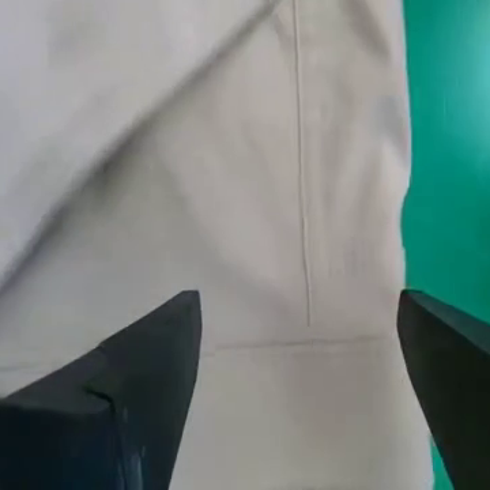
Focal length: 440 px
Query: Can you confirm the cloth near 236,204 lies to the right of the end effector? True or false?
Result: false
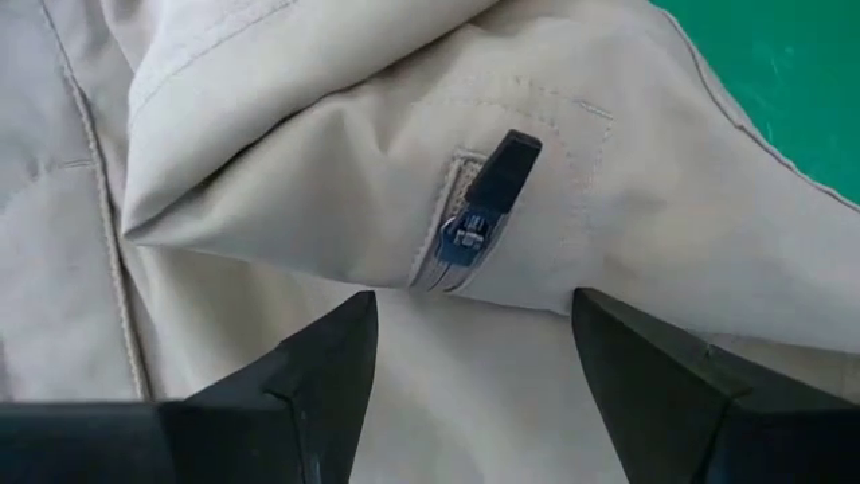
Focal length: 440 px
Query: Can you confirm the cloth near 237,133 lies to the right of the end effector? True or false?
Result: false
